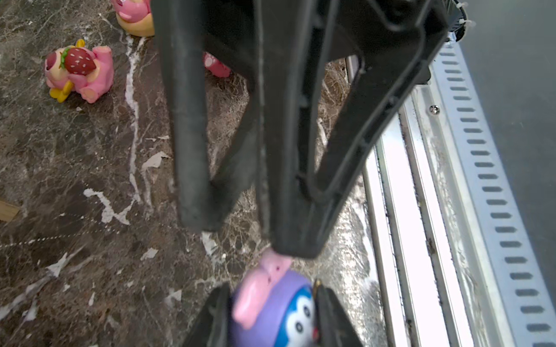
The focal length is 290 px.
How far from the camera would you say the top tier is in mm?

I don't see any top tier in this image.

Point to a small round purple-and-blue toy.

column 272, row 333

